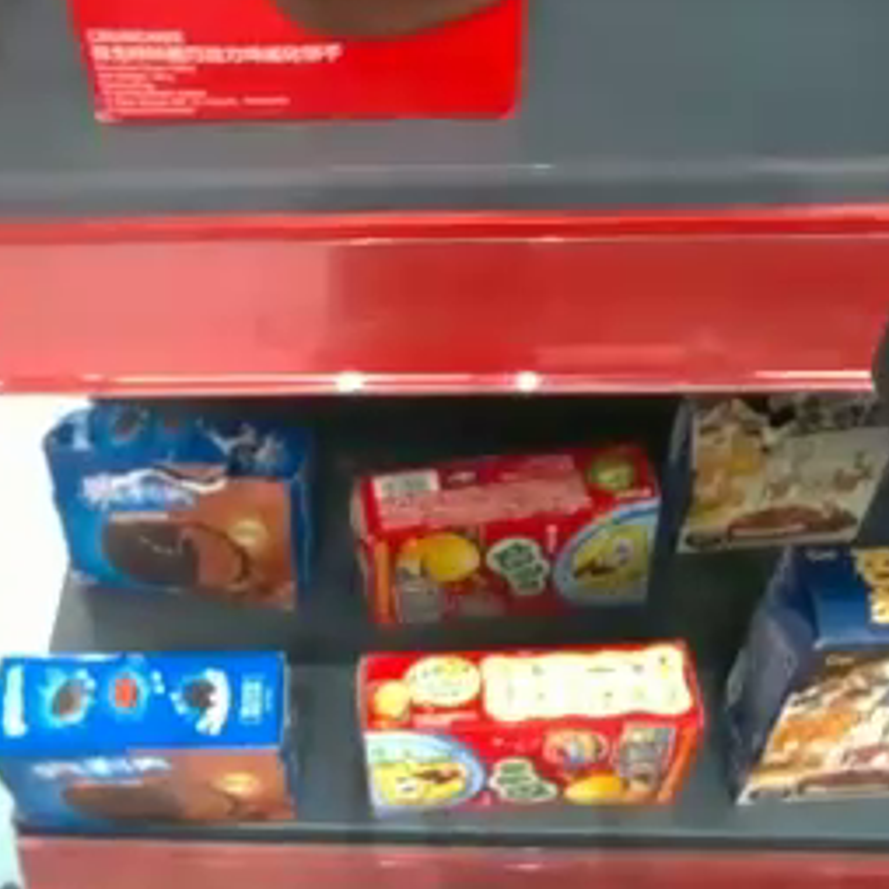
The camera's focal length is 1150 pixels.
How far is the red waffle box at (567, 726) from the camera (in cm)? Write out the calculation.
True size ≈ 14.5 cm
Edge pixels: (366, 736), (701, 720)
Size in pixels = √((701 - 366)² + (736 - 720)²) = 335 px
Distance from the camera = focal length × true size / size in pixels = 1150 × 14.5 / 335 = 49.8 cm
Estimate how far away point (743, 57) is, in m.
0.262
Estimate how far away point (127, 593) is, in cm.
63.7
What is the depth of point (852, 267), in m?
0.237
